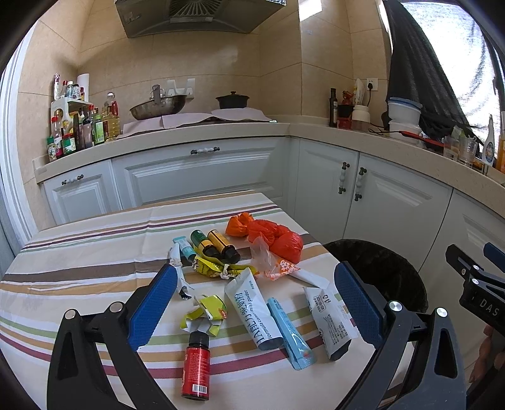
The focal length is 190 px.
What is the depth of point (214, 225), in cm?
37.2
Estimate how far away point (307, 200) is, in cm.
87.6
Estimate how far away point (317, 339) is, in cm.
16.1
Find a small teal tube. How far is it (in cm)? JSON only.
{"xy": [300, 355], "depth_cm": 14.2}
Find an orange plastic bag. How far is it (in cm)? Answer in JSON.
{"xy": [288, 247], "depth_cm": 25.4}
